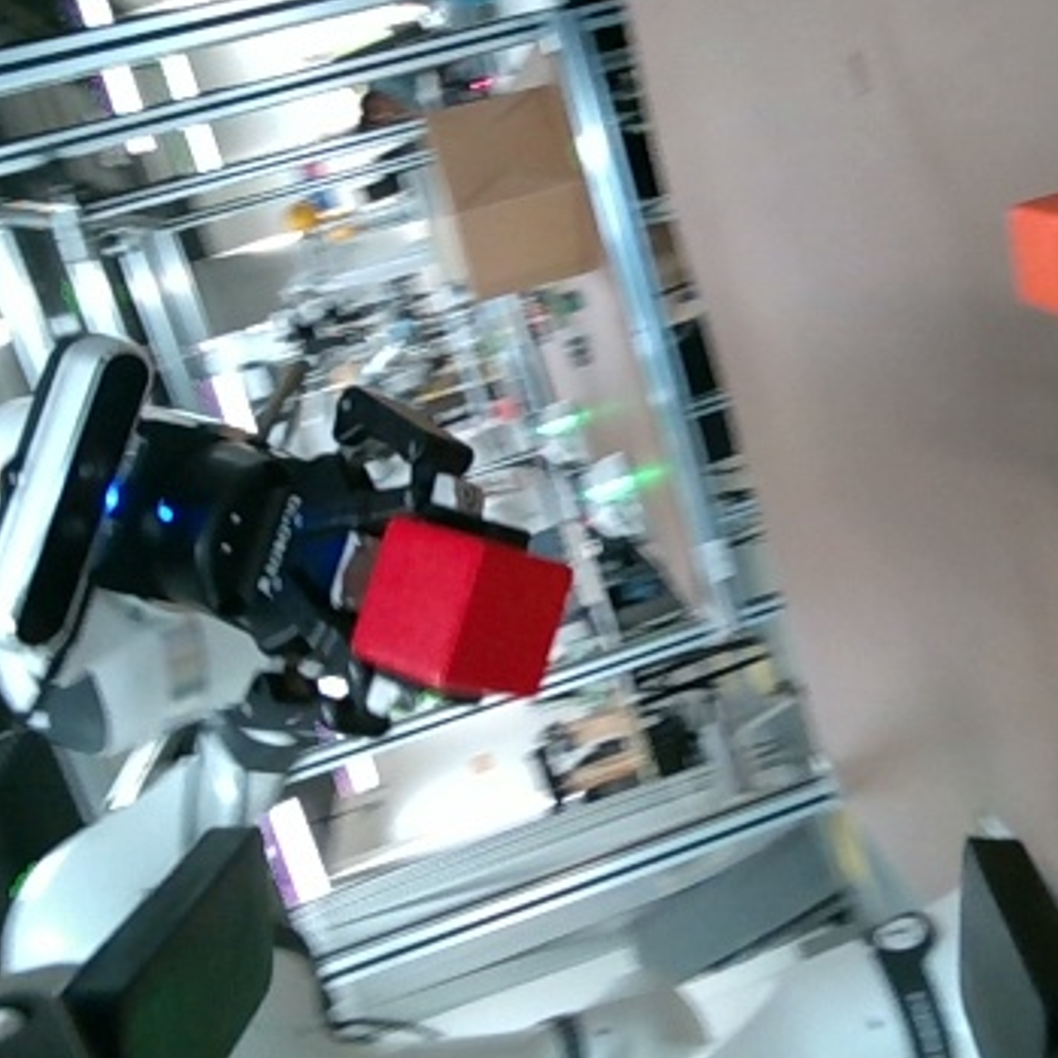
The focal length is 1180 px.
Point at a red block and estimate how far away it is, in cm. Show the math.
Location: (462, 610)
Edge pixels: (367, 586), (553, 641)
Size in the image = √((553 − 367)² + (641 − 586)²) = 194 px
Real size ≈ 6.2 cm
Depth = focal length × real size ÷ size in the image = 1180 × 6.2 ÷ 194 = 37.7 cm
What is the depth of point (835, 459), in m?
1.16
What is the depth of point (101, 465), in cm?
39.7
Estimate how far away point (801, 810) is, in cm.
170.4
